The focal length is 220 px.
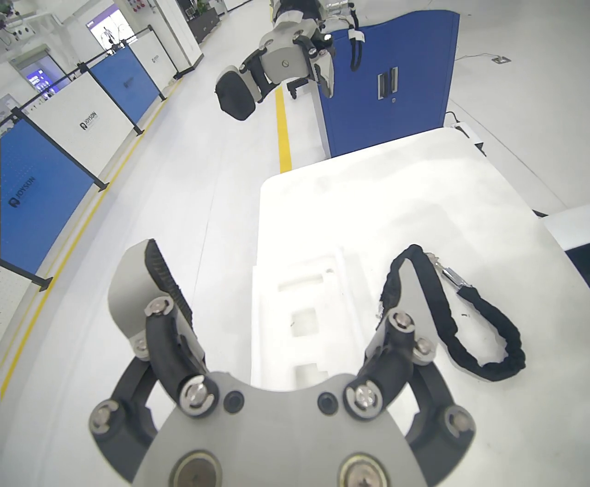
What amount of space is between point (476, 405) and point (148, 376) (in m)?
0.42

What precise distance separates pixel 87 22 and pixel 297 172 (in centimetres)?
653.4

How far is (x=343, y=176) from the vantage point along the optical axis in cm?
63.7

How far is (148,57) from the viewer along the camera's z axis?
13.792ft

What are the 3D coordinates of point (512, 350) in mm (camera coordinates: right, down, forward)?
(340, 152, 298)

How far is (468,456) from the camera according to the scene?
0.846ft

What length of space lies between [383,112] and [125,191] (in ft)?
9.46

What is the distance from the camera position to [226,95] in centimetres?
26.7

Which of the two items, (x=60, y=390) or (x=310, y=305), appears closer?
(x=310, y=305)

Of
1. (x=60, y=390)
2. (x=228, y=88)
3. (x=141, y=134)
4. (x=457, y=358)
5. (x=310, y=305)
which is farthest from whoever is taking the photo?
(x=141, y=134)

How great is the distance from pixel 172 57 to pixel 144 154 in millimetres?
3515

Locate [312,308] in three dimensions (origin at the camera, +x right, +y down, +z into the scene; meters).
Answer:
(0.056, 0.117, 0.420)

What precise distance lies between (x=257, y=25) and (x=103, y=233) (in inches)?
213.98

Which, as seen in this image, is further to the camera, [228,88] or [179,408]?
[228,88]

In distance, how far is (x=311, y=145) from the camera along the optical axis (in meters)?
1.83

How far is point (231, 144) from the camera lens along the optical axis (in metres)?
2.34

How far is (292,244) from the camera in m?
0.56

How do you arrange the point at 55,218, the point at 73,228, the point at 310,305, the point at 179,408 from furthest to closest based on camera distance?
the point at 73,228, the point at 55,218, the point at 310,305, the point at 179,408

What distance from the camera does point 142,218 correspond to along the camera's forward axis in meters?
2.11

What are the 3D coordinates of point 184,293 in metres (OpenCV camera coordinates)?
(-0.624, 0.293, 1.395)

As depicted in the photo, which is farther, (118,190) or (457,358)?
(118,190)

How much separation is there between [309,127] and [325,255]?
6.262 ft

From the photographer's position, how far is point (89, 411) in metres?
1.15
